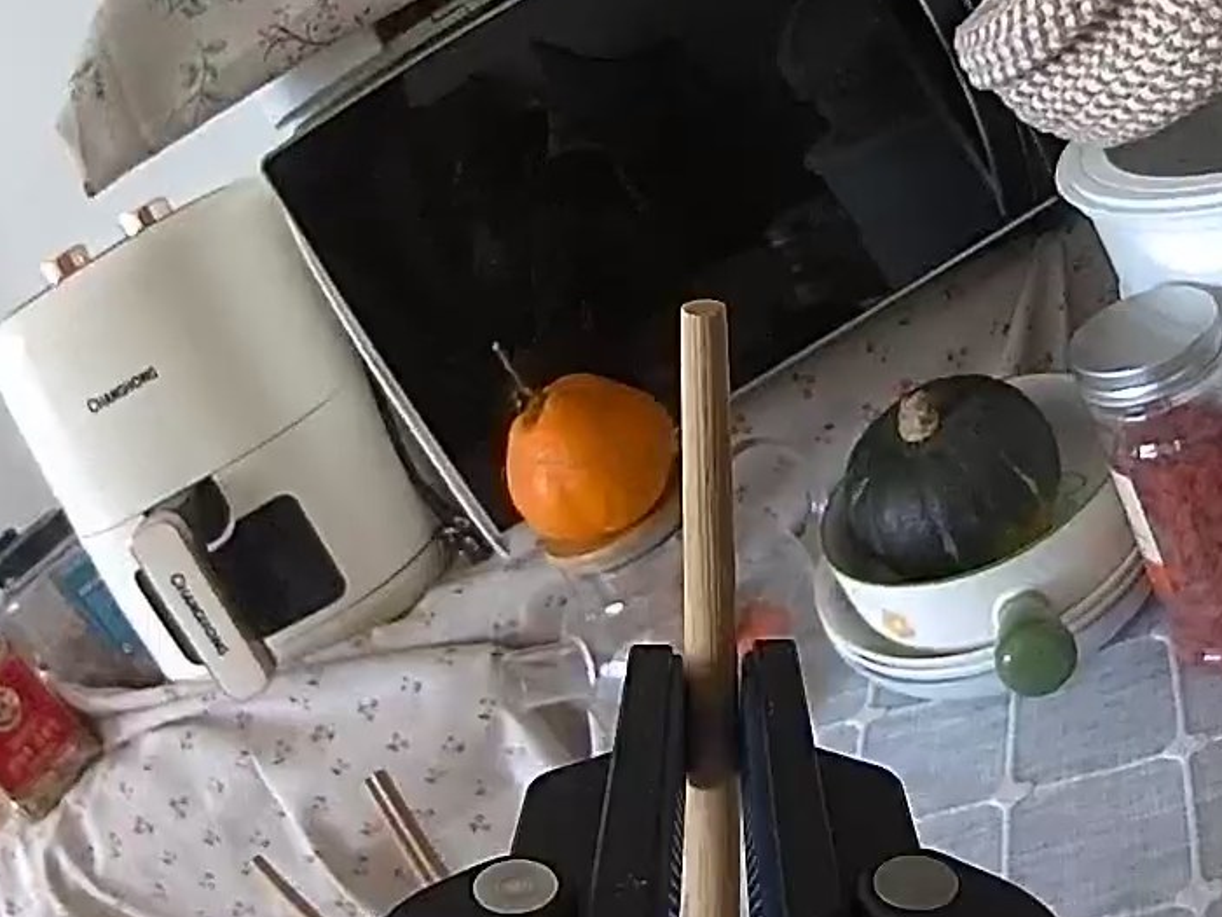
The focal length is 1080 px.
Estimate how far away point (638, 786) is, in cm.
9.3
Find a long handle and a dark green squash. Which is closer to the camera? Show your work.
Long handle: pixel (706, 327), depth ≈ 13.9 cm
Dark green squash: pixel (948, 484), depth ≈ 44.3 cm
Comparison: 13.9 < 44.3
Closer: long handle
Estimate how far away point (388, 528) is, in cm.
64.8
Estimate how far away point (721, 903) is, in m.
0.117
